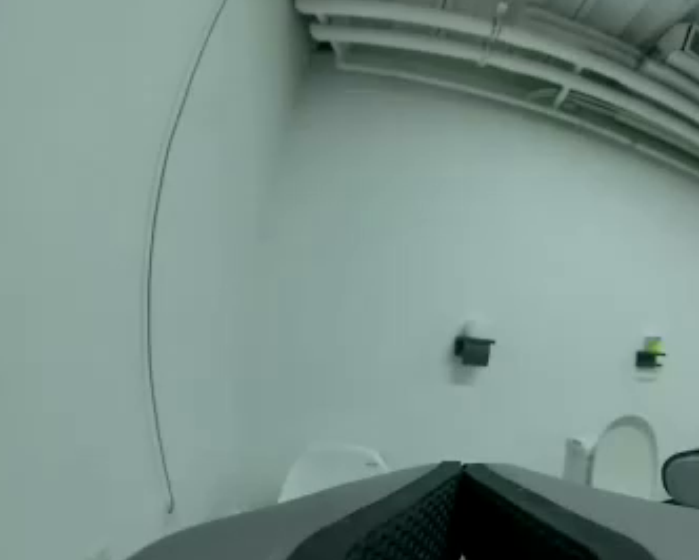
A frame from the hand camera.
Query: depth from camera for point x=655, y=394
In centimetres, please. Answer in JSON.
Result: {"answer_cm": 126.3}
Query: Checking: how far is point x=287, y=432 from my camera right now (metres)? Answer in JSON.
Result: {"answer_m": 1.504}
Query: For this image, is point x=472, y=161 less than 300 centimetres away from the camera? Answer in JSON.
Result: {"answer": true}
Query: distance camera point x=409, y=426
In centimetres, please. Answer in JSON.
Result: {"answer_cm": 143.9}
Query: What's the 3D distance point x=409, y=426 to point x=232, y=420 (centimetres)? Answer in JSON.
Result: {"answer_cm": 84.6}
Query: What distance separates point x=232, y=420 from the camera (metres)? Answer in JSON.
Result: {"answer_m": 1.473}
